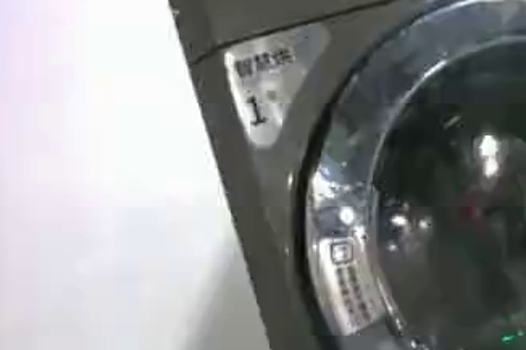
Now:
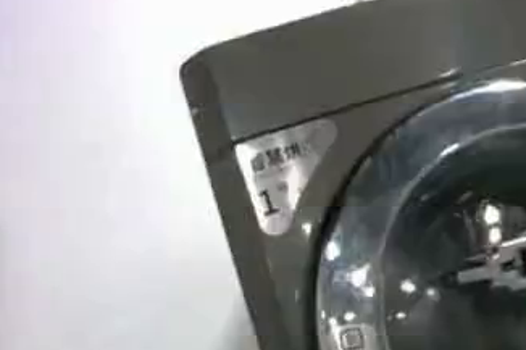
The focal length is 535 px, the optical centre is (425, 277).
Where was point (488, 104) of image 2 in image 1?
[491, 12]
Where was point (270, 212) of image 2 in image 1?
[257, 121]
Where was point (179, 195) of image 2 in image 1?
[167, 123]
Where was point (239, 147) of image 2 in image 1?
[225, 52]
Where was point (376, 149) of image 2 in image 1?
[371, 57]
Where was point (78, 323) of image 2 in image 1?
[63, 251]
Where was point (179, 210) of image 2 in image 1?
[167, 138]
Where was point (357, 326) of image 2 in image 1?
[346, 240]
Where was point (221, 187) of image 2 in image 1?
[206, 95]
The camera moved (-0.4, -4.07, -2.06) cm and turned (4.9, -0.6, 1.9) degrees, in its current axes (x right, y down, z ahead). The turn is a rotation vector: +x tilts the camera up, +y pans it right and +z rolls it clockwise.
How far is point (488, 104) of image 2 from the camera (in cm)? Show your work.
In image 1: (491, 12)
Lens distortion: small
Without the rotation = (491, 12) rotated by (-4.9, 0.6, -1.9) degrees = (486, 64)
Shift in y = 64 - 104 = -40 px
Pixels from centre = 64 - 277 = -213 px
Depth = (focal length · move down - pixels from centre · move ahead) / shift = (535 · (-4.07) - (-213) · (-2.06)) / (-40) = (-2177.45 - 438.78) / (-40) = -2616.23 / (-40) = 65.4 cm
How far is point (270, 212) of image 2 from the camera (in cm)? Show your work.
In image 1: (257, 121)
Lens distortion: small
Without the rotation = (257, 121) rotated by (-4.9, 0.6, -1.9) degrees = (262, 175)
Shift in y = 175 - 212 = -37 px
Pixels from centre = 175 - 277 = -102 px
Depth = (focal length · move down - pixels from centre · move ahead) / shift = (535 · (-4.07) - (-102) · (-2.06)) / (-37) = (-2177.45 - 210.12) / (-37) = -2387.57 / (-37) = 64.5 cm
